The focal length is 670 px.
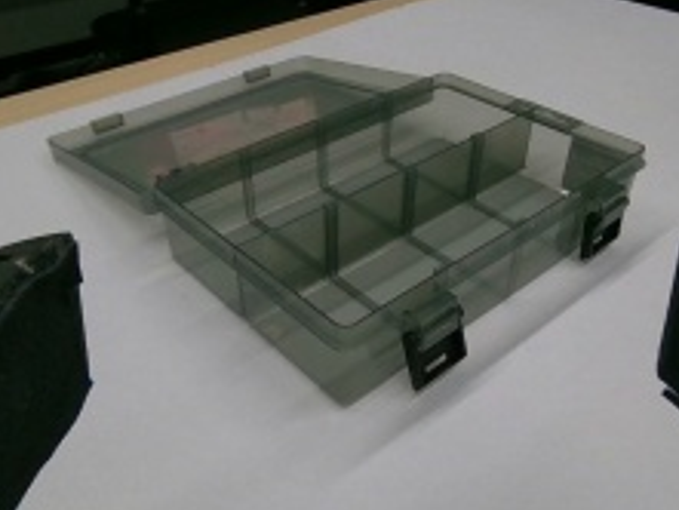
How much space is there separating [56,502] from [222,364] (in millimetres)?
77

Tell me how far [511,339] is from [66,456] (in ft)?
0.574

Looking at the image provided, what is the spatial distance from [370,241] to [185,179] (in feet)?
0.294

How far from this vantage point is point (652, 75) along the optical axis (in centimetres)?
49.5

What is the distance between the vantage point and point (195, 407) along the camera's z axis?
245 millimetres

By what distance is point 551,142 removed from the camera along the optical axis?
0.360 metres

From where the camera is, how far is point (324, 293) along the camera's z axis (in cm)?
29.6

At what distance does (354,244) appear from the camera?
30.7 centimetres

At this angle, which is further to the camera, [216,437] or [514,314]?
[514,314]

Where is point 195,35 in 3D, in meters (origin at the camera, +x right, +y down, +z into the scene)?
(-0.231, -0.351, 1.067)

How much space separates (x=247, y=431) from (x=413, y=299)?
0.247 ft

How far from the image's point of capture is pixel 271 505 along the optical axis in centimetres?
21.2

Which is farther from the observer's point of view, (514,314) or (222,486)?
(514,314)

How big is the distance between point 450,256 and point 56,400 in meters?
0.252

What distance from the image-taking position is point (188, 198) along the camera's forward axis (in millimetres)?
309

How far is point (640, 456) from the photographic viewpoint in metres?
0.229

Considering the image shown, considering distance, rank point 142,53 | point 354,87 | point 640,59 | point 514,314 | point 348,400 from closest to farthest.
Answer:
1. point 348,400
2. point 514,314
3. point 354,87
4. point 640,59
5. point 142,53

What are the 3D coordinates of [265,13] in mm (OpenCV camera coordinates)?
(-127, -413, 1146)

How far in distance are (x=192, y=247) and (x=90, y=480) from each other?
0.109 metres

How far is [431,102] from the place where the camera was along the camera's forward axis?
0.401m

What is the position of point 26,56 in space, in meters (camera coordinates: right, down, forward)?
(-0.783, -0.495, 1.657)

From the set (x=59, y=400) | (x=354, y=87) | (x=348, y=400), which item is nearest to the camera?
(x=59, y=400)

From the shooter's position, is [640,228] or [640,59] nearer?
[640,228]
